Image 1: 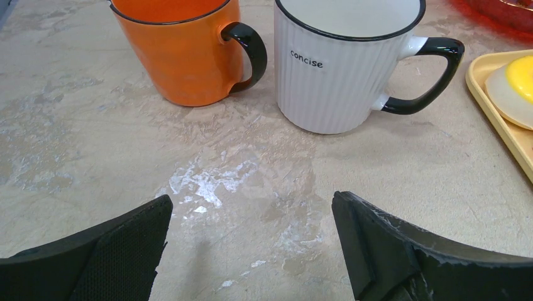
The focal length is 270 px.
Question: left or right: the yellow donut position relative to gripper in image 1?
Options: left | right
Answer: right

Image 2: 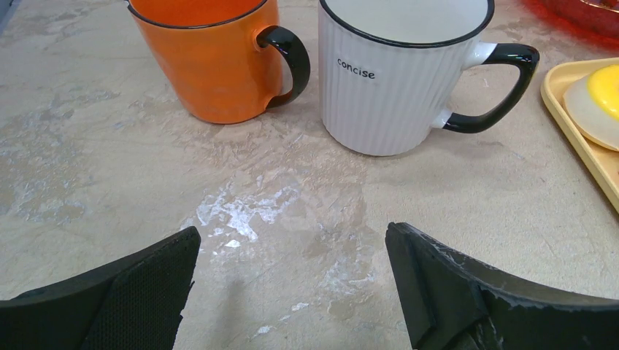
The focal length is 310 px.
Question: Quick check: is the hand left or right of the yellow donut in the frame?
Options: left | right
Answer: left

